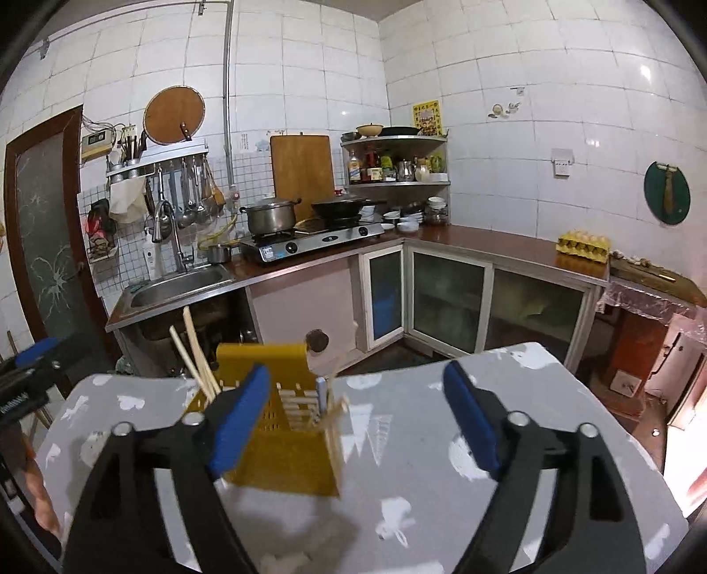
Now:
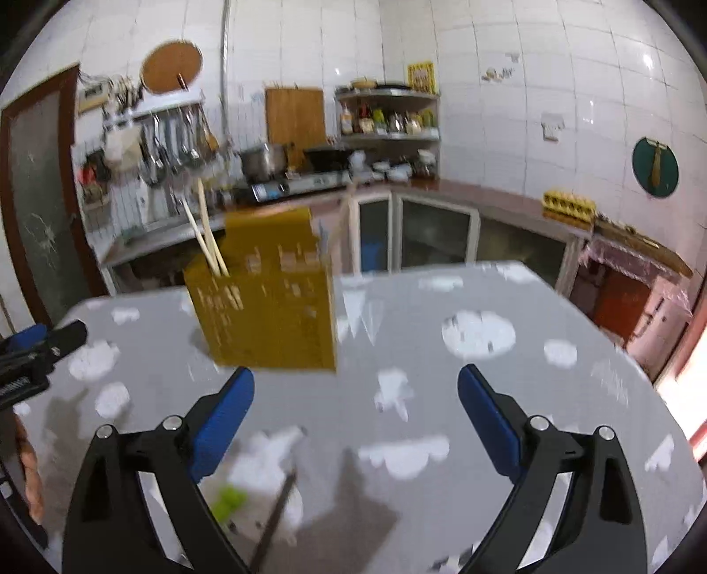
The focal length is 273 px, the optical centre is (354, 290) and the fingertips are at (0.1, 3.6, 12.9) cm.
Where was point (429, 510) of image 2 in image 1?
out of view
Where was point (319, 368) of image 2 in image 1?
[323, 495]
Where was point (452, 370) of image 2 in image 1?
[455, 495]
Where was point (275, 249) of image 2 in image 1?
[274, 385]
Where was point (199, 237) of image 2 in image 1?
[189, 362]
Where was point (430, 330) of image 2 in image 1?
[436, 448]
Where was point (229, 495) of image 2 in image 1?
out of view
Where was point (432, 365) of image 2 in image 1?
[436, 491]
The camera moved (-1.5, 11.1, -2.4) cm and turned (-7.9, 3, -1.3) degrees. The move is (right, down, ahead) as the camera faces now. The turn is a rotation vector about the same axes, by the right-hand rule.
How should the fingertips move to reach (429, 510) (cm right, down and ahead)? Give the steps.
In image 1: out of view, so can't triangulate
Depth by eye ≈ 15.8 cm
Right of the camera ≈ 6.0 cm
Down from the camera ≈ 17.5 cm
Offset = (right, down, depth) − fingertips = (6.0, 17.5, 15.8) − (0.1, 3.6, 12.9) = (5.9, 13.9, 2.9) cm
Is that point where the fingertips would close? no
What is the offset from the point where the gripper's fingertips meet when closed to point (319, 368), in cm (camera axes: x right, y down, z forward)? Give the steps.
In image 1: (323, 495)
Lens distortion: too large to triangulate
Depth by eye ≈ 30.0 cm
Right of the camera ≈ -4.0 cm
Down from the camera ≈ 8.9 cm
Offset = (right, down, depth) − fingertips = (-4.0, 8.9, 30.0) − (0.1, 3.6, 12.9) = (-4.1, 5.3, 17.1) cm
Is that point where the fingertips would close? no
